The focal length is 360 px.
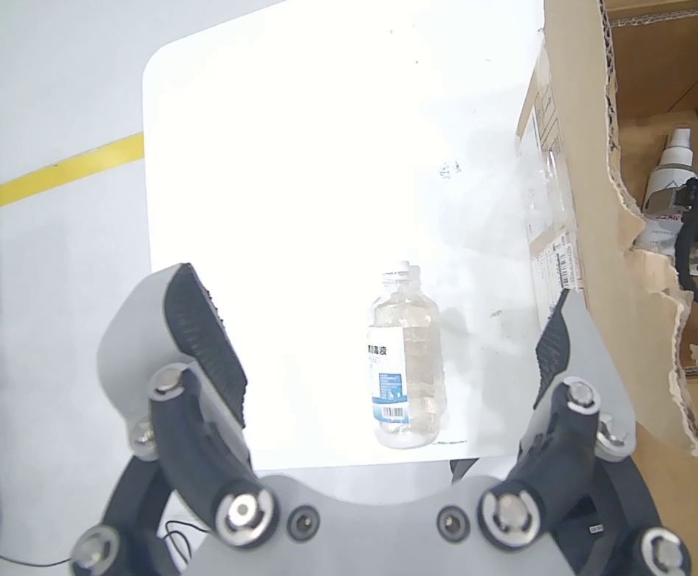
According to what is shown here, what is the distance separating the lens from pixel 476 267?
1.231 ft

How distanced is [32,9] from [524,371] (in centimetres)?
226.4

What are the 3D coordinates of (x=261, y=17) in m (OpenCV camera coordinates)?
(-0.122, -0.370, 0.469)

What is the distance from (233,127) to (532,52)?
383mm

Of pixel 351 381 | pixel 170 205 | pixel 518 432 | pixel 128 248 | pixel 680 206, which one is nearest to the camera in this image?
pixel 680 206

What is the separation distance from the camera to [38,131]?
1353 mm

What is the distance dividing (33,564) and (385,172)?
1.99 metres

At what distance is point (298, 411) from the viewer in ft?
1.44

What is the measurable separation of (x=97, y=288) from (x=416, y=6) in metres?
1.39

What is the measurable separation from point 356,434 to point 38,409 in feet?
5.09

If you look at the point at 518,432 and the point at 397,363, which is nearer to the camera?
the point at 397,363

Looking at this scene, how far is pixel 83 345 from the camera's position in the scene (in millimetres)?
1325

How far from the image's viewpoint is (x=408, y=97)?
1.319 ft

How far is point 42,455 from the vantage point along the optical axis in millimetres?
1364

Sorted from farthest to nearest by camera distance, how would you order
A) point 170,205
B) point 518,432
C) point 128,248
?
point 128,248, point 170,205, point 518,432

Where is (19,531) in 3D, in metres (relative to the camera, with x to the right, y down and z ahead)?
(-1.292, 0.949, 1.381)

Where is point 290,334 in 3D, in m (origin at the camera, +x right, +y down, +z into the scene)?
(-0.070, 0.056, 0.440)

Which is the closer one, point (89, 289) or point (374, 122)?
point (374, 122)

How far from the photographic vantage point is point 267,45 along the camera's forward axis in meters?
0.46

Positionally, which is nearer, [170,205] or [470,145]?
[470,145]

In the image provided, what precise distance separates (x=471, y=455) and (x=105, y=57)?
1.72 metres

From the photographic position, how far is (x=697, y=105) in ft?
0.95

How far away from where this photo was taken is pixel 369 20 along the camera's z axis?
0.42m
